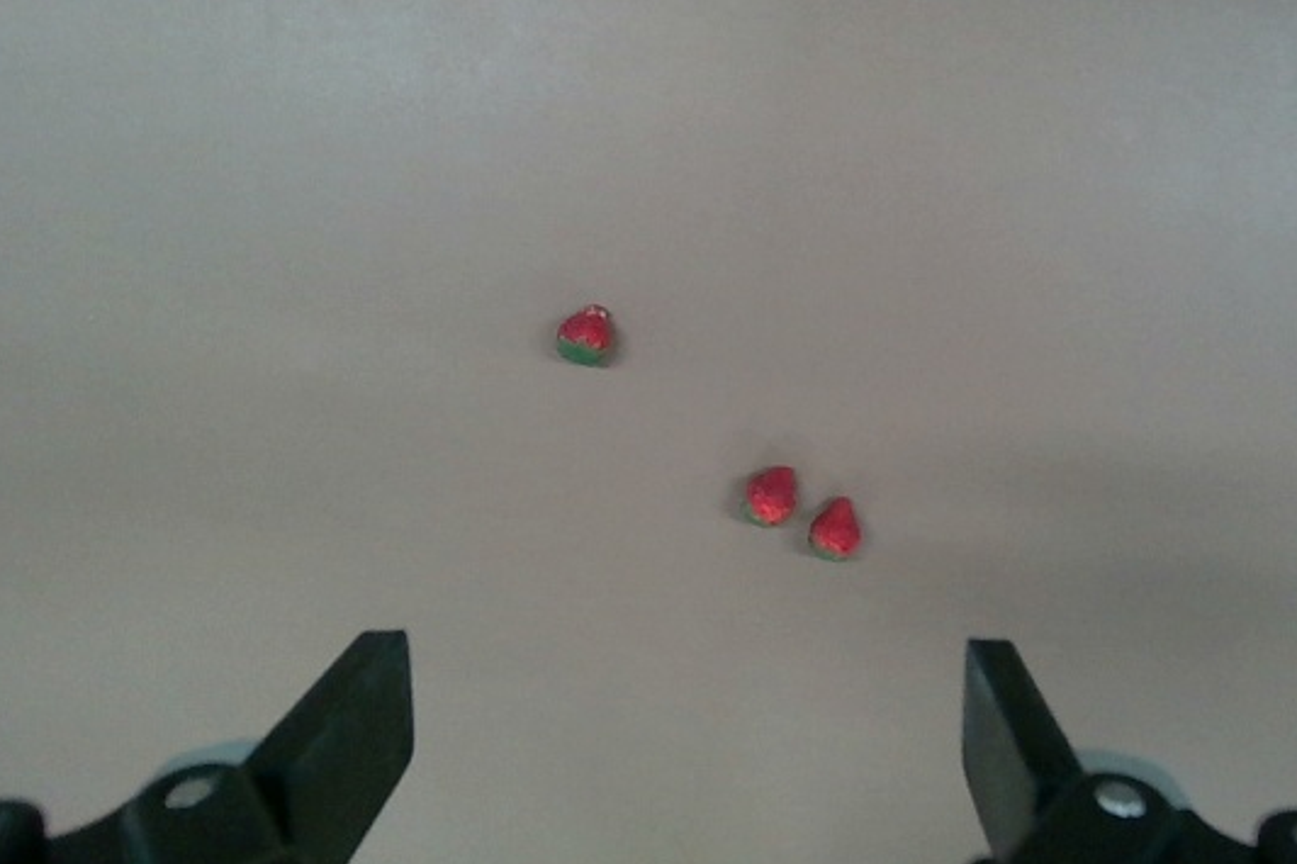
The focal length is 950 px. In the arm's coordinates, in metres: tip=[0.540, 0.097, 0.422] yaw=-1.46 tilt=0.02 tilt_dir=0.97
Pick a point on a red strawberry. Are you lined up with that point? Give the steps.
Red strawberry: at (835, 529)
Where the gripper would land: (745, 336)
Offset right in the image ≈ 0.055 m
Offset up in the image ≈ -0.120 m
Image right, in the arm's axes = (cos(yaw), sin(yaw)) = (cos(-1.46), sin(-1.46)) = (0.111, -0.994)
Image up, in the arm's axes = (-sin(yaw), cos(yaw)) = (0.994, 0.111)
Move = offset right × image right + offset up × image up = 0.055 × (0.111, -0.994) + (-0.120) × (0.994, 0.111) = (-0.113, -0.068) m
Target = tip + move = (0.540, 0.097) + (-0.113, -0.068) = (0.427, 0.029) m
Distance to move = √((-0.113)² + (-0.068)²) = 0.132 m
Lined up (within 0.02 m)? 0.132 ≥ 0.02, so no
